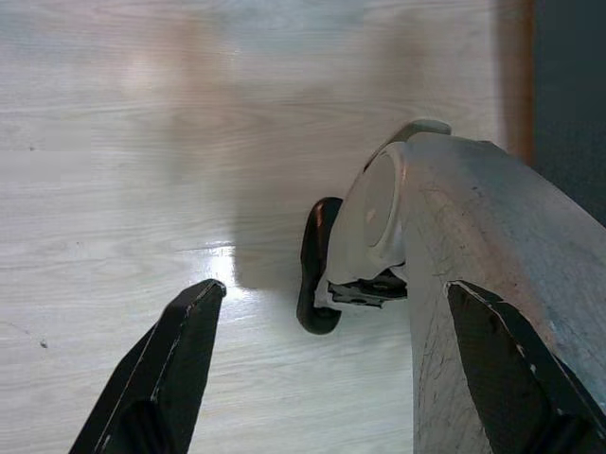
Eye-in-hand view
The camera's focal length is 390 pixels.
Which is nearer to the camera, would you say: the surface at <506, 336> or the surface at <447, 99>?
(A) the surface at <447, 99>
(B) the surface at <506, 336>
B
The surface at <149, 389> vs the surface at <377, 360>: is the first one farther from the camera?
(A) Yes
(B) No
B
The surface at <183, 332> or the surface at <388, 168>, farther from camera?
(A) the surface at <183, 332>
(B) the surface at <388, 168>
B
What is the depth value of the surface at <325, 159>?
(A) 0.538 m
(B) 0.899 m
A
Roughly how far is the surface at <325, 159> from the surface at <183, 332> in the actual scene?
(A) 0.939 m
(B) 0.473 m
B
